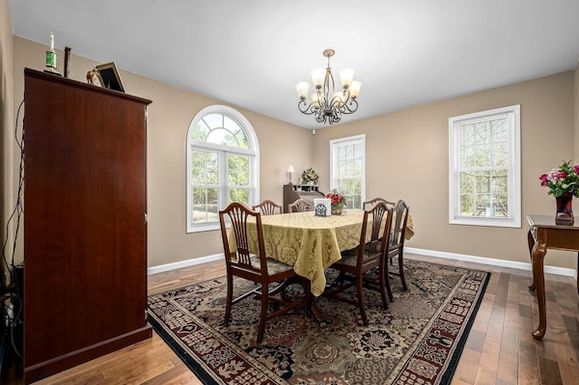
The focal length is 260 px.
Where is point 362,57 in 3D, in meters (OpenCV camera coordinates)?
(0.83, -1.54, 2.93)

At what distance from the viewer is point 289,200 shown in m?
5.14

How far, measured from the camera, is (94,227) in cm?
167

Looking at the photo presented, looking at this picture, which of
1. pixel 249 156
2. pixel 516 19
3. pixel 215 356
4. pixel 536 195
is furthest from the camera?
pixel 249 156

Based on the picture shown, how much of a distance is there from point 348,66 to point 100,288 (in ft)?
10.7

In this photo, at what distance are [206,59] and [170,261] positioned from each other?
2.68 m

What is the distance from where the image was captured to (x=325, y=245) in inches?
75.3

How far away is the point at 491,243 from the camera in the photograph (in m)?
3.80

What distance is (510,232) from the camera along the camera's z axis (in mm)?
3662

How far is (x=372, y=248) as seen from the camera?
2.33 metres

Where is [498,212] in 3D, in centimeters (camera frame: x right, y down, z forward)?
(312, 30, 383)

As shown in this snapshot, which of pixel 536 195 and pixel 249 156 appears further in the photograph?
pixel 249 156

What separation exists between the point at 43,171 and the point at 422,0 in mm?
2923

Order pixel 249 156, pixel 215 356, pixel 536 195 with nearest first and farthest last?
1. pixel 215 356
2. pixel 536 195
3. pixel 249 156

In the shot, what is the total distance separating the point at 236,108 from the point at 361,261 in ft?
11.5

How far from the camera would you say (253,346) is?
1766 millimetres

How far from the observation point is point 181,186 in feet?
12.5

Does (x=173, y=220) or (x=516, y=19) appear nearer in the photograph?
(x=516, y=19)

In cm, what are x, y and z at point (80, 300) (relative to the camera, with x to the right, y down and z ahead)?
(-131, 68, 162)

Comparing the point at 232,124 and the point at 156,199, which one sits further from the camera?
the point at 232,124

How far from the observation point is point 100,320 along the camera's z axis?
1.69 metres

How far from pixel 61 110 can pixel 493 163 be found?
502 cm

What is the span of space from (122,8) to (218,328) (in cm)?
276
